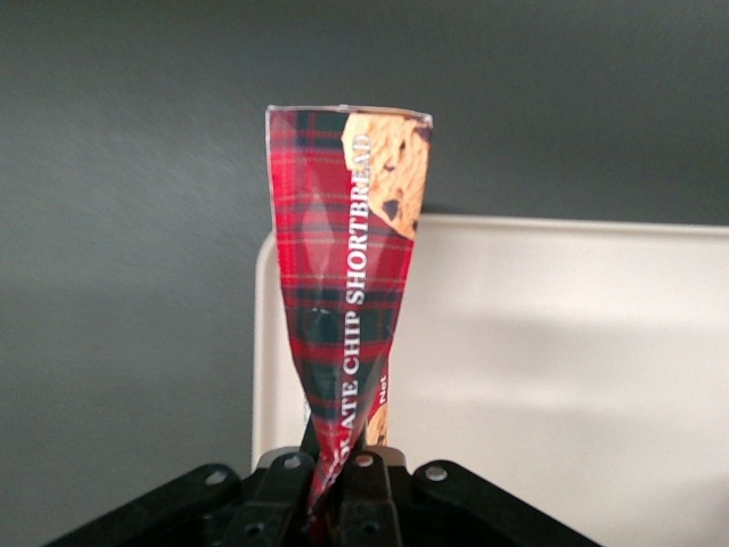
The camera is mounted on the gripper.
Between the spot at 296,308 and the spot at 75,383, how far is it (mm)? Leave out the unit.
213

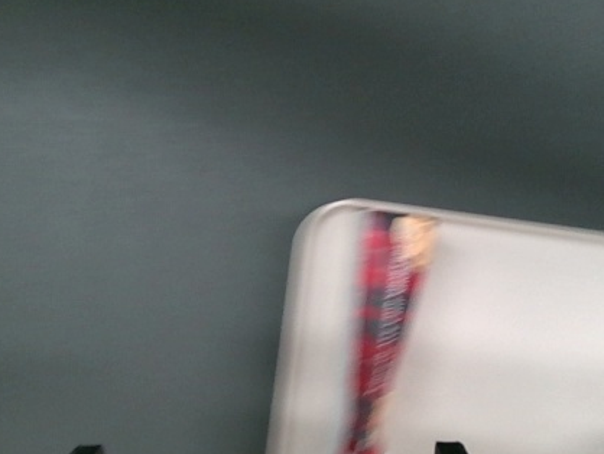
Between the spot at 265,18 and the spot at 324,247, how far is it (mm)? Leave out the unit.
167

